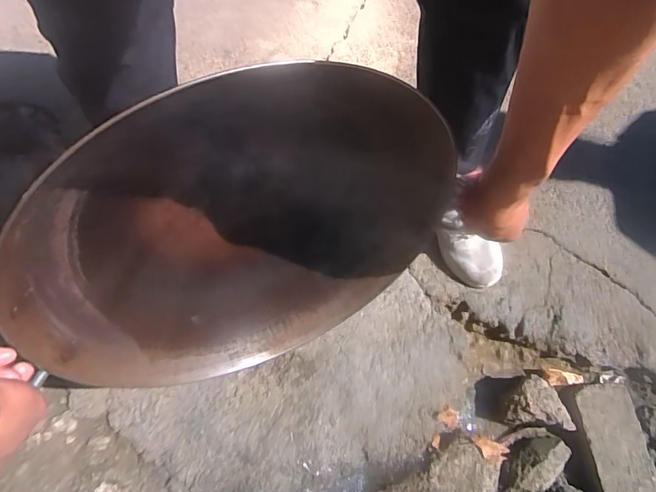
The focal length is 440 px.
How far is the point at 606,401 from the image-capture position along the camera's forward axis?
691 millimetres

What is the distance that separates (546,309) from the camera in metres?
0.752

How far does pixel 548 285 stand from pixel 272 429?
544mm

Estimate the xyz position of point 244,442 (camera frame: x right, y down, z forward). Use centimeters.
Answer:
(-12.8, 30.6, 69.3)

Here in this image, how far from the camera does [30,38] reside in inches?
44.87

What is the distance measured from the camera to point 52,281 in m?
0.406

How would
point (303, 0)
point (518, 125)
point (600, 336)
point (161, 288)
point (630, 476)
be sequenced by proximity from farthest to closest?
point (303, 0) > point (600, 336) > point (630, 476) > point (161, 288) > point (518, 125)

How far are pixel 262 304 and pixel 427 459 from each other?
0.374 m

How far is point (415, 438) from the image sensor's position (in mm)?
704

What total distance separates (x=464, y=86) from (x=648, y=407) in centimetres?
59.9

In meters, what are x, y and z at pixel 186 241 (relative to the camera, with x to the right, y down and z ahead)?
(-0.173, -0.005, 0.556)

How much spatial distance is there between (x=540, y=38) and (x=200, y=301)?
0.478 m

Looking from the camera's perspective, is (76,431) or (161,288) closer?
(161,288)

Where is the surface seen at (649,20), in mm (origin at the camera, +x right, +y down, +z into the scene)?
(175, -123, 226)

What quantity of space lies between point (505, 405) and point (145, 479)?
0.594 m

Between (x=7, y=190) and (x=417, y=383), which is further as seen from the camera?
(x=7, y=190)

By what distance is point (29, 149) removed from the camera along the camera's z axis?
3.446 ft

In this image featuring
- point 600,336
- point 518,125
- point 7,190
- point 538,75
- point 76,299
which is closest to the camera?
point 538,75

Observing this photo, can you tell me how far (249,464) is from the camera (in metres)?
0.682

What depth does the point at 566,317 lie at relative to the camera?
0.743 meters

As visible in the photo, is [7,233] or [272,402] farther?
[272,402]

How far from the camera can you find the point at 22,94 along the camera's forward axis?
1098 millimetres

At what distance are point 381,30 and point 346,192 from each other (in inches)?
30.94
